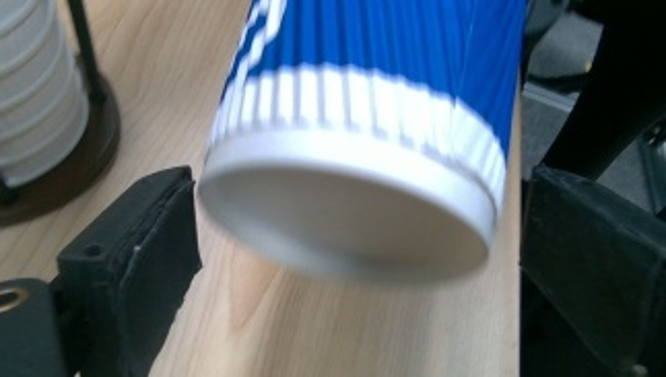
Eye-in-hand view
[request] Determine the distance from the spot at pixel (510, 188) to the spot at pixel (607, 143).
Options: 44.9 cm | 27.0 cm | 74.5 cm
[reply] 27.0 cm
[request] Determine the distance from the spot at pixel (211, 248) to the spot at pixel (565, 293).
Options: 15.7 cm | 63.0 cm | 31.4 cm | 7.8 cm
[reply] 15.7 cm
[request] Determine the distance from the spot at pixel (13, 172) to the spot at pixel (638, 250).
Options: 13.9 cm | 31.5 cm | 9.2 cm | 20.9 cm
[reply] 20.9 cm
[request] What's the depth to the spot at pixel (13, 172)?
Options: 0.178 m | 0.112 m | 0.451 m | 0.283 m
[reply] 0.178 m
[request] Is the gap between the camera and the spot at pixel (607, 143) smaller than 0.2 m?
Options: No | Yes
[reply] No
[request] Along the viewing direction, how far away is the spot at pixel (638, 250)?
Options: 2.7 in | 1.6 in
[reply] 2.7 in
